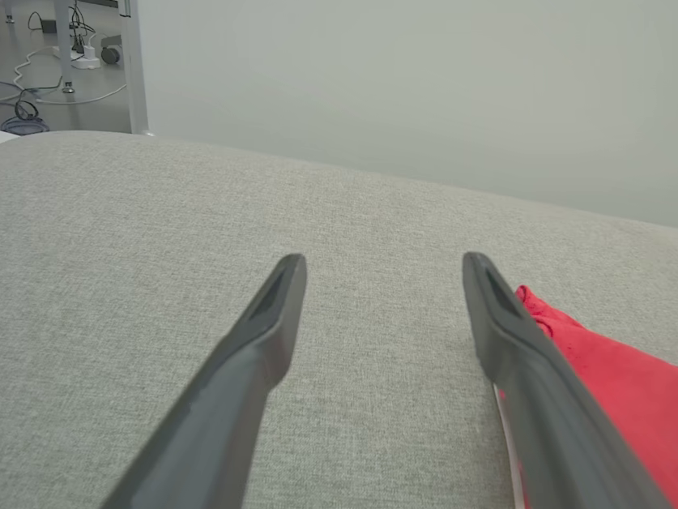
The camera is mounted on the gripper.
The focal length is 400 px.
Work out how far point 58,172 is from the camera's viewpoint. About 34.7 centimeters.
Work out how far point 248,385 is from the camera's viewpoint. About 7.3 centimeters.
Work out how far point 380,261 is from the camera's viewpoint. About 30.4 centimeters.
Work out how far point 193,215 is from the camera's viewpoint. About 31.6 centimeters.
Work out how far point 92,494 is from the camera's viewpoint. About 16.7 centimeters.
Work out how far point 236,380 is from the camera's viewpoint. About 7.2 centimeters.
